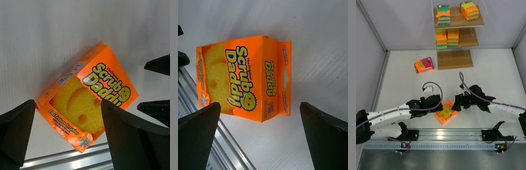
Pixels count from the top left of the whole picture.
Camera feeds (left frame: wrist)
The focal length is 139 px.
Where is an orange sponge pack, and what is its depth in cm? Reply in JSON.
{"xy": [88, 102], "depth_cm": 20.2}
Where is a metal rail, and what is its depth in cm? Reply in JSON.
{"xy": [68, 159], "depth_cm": 25.7}
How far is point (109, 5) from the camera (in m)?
0.223
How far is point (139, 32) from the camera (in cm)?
25.0
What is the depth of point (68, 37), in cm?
21.3
